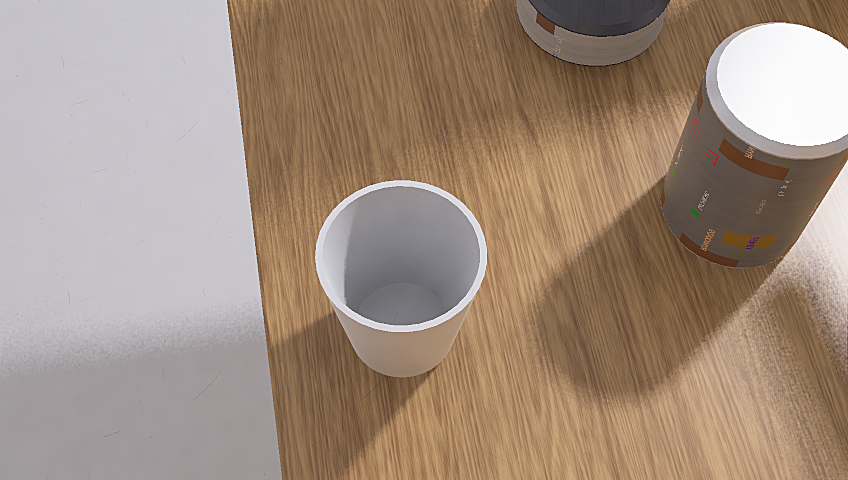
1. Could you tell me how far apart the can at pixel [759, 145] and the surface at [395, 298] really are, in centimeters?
Close to 18.9 centimeters.
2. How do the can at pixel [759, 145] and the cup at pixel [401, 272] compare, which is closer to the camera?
The can is closest.
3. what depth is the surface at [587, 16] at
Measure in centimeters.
The camera is 60.6 centimeters from the surface at [587, 16].
